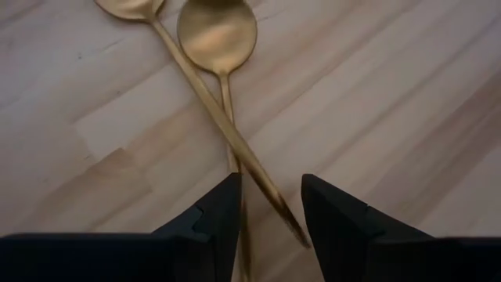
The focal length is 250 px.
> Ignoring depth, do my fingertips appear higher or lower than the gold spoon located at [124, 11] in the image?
lower
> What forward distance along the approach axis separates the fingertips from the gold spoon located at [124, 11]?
4.6 cm
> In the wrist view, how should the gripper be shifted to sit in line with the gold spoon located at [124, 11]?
7.5 cm left and 7.5 cm up
